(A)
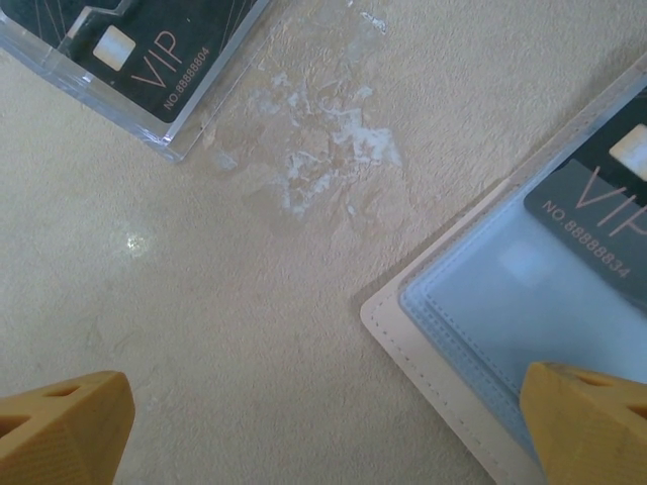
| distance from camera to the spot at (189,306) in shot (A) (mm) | 138 |
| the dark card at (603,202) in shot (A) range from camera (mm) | 96 |
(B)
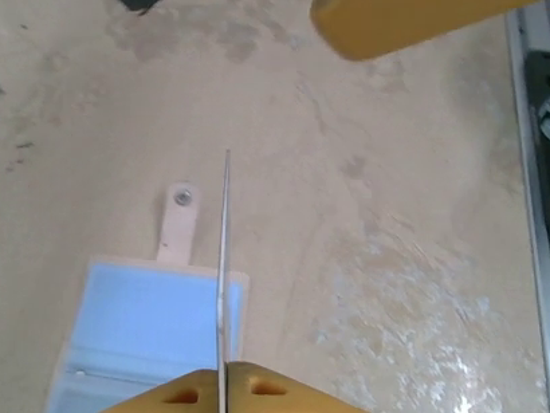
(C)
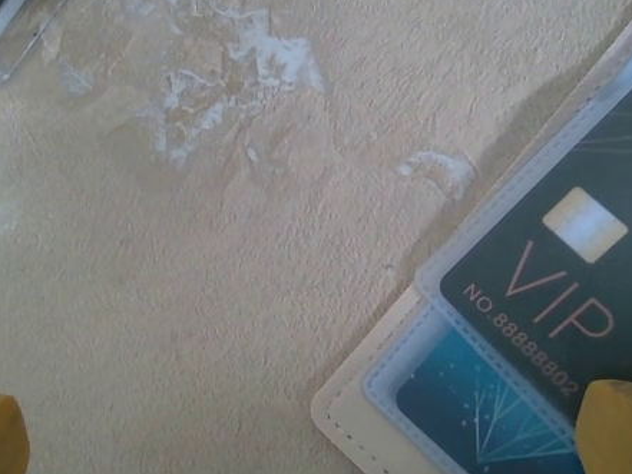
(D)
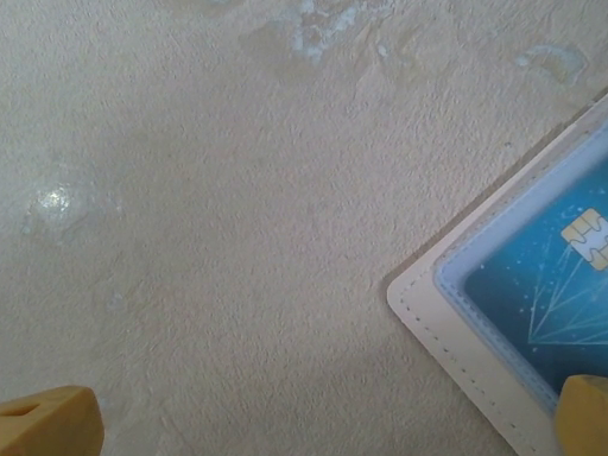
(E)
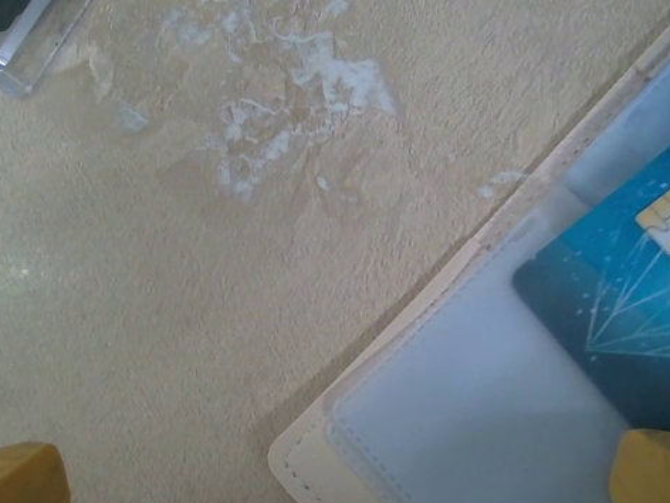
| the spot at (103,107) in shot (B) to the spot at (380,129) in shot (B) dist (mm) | 226 |
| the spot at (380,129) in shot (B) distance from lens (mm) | 429 |
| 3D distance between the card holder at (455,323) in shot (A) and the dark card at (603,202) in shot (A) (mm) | 47 |
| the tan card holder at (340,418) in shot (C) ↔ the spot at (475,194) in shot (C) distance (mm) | 52 |
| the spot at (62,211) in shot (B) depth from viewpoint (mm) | 355 |
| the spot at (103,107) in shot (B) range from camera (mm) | 420 |
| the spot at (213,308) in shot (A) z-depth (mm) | 135 |
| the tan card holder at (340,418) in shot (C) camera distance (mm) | 113 |
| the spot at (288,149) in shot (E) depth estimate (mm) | 120 |
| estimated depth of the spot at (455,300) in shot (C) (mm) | 106 |
